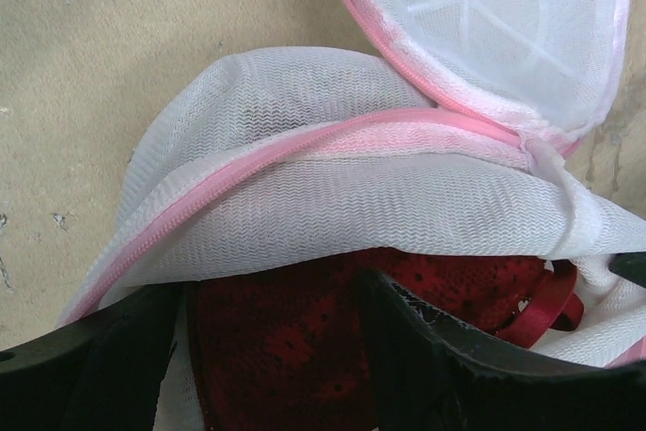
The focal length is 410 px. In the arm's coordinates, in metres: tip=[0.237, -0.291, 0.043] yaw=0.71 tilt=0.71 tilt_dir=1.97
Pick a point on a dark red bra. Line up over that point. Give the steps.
Dark red bra: at (286, 347)
Where the gripper would land: (274, 277)
Error right in the picture ≈ 0.000 m
Error up in the picture ≈ -0.018 m
Picture right, in the arm's axes = (cos(yaw), sin(yaw)) = (cos(0.71), sin(0.71)) = (0.758, 0.652)
Picture up, in the arm's axes = (-sin(yaw), cos(yaw)) = (-0.652, 0.758)
Move = error right × picture right + error up × picture up = 0.000 × (0.758, 0.652) + (-0.018) × (-0.652, 0.758) = (0.012, -0.014) m
New position = tip + move = (0.237, -0.291) + (0.012, -0.014) = (0.249, -0.305) m
Distance to move = √(0.012² + (-0.014)²) = 0.018 m
Lined up to begin with (within 0.02 m)? 0.018 < 0.02, so yes
